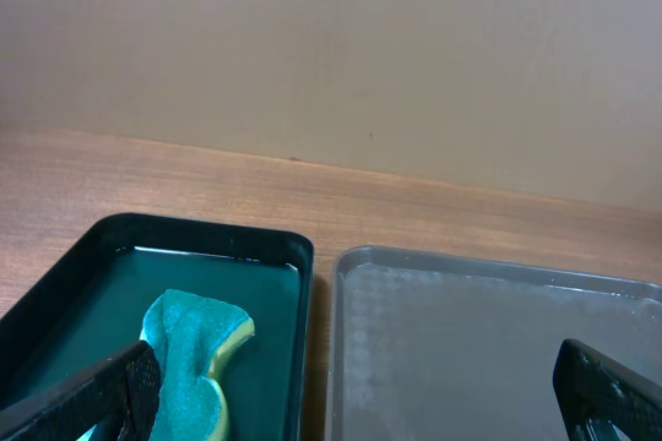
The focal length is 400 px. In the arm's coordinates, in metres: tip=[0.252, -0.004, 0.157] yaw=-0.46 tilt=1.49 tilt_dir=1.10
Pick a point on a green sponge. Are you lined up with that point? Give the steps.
Green sponge: at (197, 328)
Spot straight below the gripper: below the image
Gap right in the image: about -0.085 m
Gap up in the image: about 0.129 m
Image right, in the arm's axes = (cos(yaw), sin(yaw)) = (cos(-0.46), sin(-0.46)) = (0.896, -0.444)
Image up, in the arm's axes = (-sin(yaw), cos(yaw)) = (0.444, 0.896)
Move = gap right * image right + gap up * image up = -0.085 * (0.896, -0.444) + 0.129 * (0.444, 0.896) = (-0.019, 0.153) m
Goal = tip + move = (0.252, -0.004) + (-0.019, 0.153) = (0.233, 0.149) m
Distance to move = sqrt((-0.019)^2 + 0.153^2) = 0.154 m
Lined up (within 0.02 m)? 0.154 >= 0.02, so no
